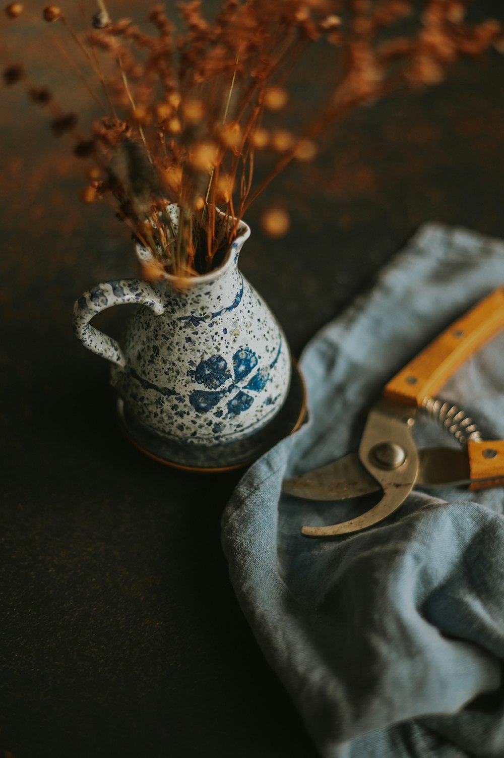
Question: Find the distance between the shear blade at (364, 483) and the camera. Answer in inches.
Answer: The depth is 20.1 inches.

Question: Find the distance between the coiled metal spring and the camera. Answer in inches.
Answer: The depth is 21.5 inches.

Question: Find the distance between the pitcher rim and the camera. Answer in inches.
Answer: The depth is 17.8 inches.

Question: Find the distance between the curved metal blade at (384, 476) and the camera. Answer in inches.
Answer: The depth is 19.9 inches.

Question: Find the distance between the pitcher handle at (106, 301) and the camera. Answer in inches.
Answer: The depth is 18.5 inches.

